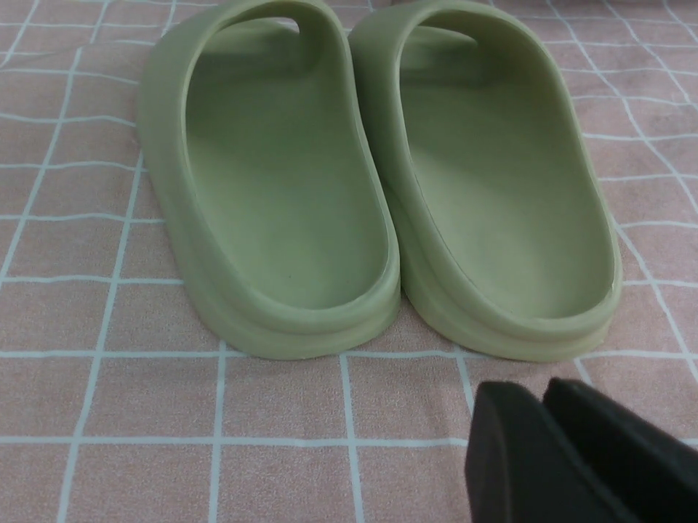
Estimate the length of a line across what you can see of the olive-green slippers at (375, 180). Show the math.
True span: about 19.5 cm
Endpoints: (153, 180), (596, 180)
Span in pixels = 596 - 153 = 443 px
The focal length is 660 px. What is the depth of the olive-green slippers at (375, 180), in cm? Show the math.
Distance from the camera = focal length * true span / span in pixels = 660 * 19.5 / 443 = 29.1 cm
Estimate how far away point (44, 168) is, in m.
0.338
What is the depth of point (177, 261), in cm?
27.7
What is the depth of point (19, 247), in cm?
29.7
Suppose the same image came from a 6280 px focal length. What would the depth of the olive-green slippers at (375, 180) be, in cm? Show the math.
Distance from the camera = focal length * true span / span in pixels = 6280 * 19.5 / 443 = 276.4 cm
